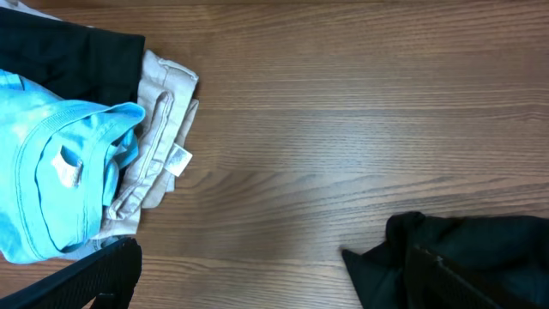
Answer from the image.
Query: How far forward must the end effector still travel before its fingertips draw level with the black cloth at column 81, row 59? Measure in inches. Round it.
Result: about 10 in
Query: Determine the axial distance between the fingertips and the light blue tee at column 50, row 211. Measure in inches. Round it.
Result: about 6 in
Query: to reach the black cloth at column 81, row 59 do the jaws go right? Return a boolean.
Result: false
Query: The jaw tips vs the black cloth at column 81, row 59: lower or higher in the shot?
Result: lower
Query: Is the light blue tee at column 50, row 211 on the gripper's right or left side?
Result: left
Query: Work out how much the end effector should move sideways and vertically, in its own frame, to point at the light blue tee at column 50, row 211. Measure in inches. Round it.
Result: left: 9 in, down: 4 in
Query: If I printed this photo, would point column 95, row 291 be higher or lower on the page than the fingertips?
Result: lower
